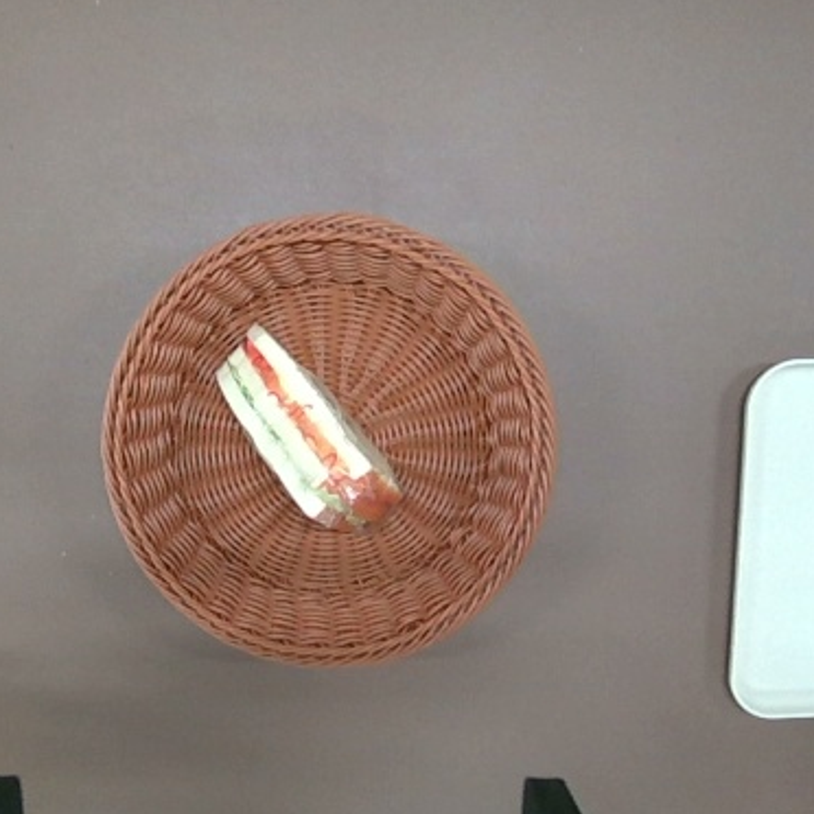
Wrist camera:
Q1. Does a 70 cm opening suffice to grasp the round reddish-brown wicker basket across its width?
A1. Yes

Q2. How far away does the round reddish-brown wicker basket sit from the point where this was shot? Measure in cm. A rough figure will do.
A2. 58 cm

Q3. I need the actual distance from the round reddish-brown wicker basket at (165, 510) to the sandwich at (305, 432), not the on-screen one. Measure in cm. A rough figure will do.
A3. 14 cm

